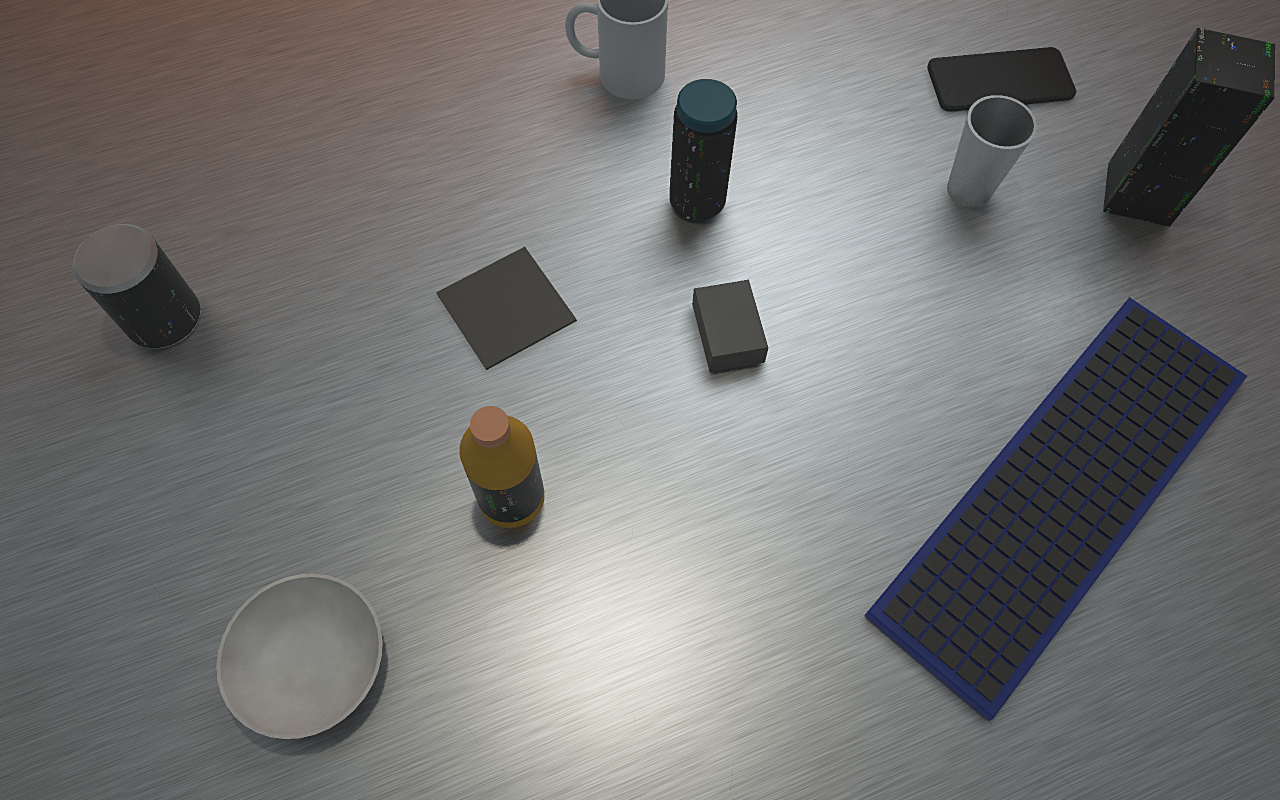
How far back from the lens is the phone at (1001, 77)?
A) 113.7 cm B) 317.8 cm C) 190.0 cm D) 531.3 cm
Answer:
A
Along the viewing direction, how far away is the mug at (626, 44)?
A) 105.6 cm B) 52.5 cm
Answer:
A
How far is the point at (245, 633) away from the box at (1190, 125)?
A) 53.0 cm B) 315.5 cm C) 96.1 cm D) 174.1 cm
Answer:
C
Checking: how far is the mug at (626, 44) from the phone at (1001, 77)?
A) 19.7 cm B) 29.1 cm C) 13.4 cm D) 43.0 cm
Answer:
D
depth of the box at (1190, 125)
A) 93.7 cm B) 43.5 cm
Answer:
A
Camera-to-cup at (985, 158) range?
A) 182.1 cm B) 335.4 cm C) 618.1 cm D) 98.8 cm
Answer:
D
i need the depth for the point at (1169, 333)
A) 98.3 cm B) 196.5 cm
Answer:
A
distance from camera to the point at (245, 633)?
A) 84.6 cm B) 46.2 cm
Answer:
A
